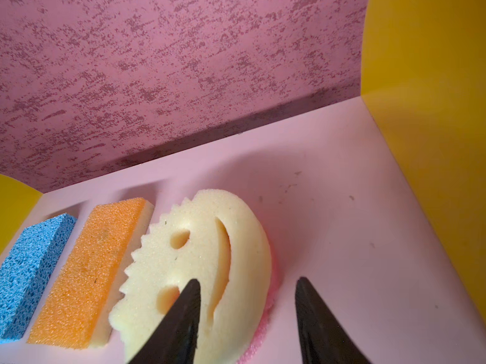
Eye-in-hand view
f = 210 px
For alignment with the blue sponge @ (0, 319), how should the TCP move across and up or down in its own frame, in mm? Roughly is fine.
228 millimetres left, 119 millimetres down

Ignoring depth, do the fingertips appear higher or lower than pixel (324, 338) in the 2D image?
higher

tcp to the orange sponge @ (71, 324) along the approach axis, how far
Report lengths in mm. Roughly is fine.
34 millimetres

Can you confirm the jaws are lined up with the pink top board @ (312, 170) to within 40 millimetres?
no

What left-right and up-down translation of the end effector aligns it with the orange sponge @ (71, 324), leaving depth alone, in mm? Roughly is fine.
130 millimetres left, 82 millimetres down

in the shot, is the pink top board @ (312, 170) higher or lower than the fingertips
higher

